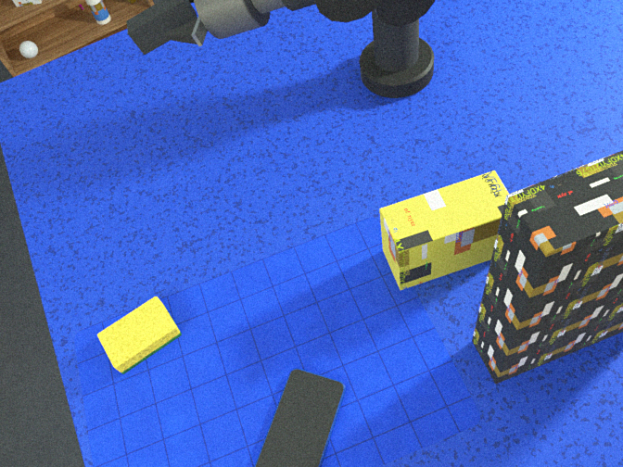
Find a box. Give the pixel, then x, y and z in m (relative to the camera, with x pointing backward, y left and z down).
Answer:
(603, 246), at (-0.452, -0.223, 0.010)

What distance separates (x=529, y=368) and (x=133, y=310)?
0.493m

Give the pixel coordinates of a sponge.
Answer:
(138, 334)

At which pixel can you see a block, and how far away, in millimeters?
(158, 23), 762 millimeters

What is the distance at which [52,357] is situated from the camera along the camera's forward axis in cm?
165.4

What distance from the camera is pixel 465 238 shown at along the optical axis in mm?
699

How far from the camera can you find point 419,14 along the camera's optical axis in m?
0.818

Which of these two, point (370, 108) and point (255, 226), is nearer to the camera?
point (255, 226)

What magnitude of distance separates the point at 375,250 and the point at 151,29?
1.342ft

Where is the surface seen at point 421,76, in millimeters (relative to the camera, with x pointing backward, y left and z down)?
(-910, -169, -241)

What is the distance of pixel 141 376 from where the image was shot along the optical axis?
75.1cm

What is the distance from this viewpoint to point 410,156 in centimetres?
87.3

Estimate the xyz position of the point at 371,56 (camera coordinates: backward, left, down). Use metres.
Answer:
(-0.943, -0.095, -0.280)

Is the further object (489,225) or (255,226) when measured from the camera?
(255,226)

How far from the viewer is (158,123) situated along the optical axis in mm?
980

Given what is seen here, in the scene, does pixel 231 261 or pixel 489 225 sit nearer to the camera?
pixel 489 225

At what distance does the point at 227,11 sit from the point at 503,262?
437 mm

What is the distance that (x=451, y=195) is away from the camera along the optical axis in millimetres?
706

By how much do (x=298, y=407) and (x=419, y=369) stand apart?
0.149 metres

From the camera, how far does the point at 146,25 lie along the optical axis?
76.0cm
